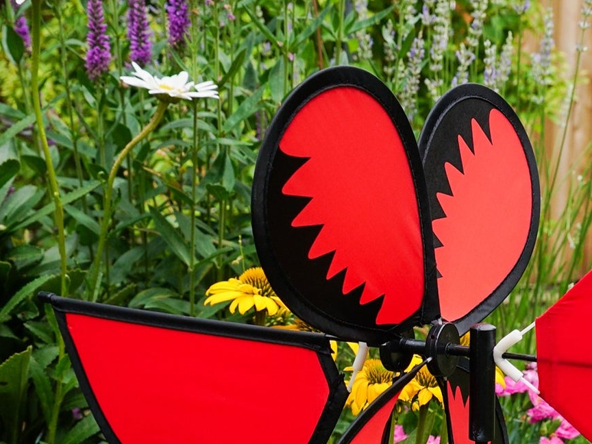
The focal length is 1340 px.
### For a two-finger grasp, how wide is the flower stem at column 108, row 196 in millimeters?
I'd estimate 5 mm.

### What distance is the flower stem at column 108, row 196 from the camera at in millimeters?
Depth: 1009 mm.

